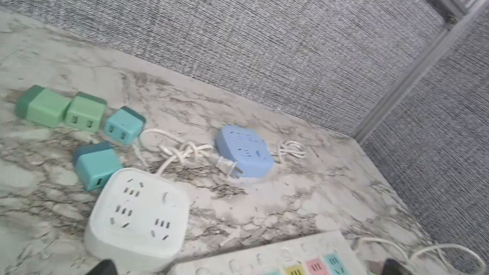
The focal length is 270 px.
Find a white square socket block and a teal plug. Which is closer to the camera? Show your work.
White square socket block: at (138, 219), depth ≈ 27.5 cm
Teal plug: at (124, 124), depth ≈ 37.1 cm
Compare the depths: 27.5 < 37.1
Closer: white square socket block
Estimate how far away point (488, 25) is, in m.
0.740
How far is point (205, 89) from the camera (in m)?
0.623
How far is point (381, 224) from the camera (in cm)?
59.0
